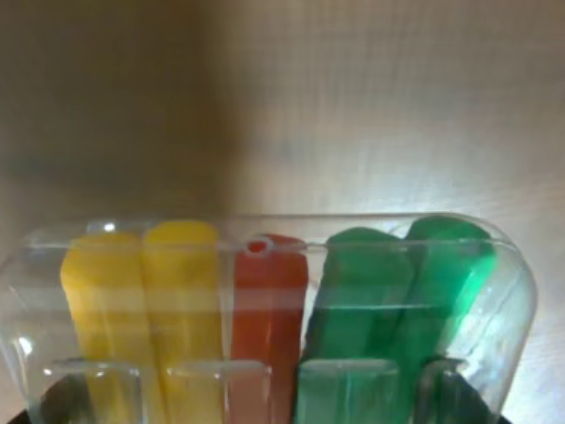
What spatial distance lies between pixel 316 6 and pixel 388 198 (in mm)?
62

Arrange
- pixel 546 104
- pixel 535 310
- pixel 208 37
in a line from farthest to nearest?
pixel 535 310 → pixel 546 104 → pixel 208 37

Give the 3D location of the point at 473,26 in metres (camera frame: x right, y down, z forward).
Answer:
(0.055, -0.053, 0.143)

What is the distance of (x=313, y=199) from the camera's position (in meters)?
0.154

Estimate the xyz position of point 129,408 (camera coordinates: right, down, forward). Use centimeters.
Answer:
(-2.3, 2.9, 7.3)

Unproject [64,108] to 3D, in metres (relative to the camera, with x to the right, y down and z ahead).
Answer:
(-0.061, -0.029, 0.134)

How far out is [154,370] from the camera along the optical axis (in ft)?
0.238

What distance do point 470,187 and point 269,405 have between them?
11.2 cm

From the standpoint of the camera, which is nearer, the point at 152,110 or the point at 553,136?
the point at 152,110

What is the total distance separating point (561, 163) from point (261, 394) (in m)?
0.135

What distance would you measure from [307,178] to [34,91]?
0.269 ft

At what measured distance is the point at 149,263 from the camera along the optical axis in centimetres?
7.0

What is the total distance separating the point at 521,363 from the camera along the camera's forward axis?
18.9 centimetres

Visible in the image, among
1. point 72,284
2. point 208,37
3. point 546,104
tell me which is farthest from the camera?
point 546,104

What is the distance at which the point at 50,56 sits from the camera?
0.422 ft

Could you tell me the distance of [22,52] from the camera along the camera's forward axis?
5.01 inches

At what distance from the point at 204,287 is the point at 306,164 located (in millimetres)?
86

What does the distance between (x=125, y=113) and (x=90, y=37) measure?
0.072 ft

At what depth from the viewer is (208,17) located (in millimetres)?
132

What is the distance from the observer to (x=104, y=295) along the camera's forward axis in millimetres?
69

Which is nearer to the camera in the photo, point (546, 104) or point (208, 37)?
point (208, 37)

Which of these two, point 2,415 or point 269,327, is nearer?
point 269,327

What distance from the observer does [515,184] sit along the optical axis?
0.533 ft
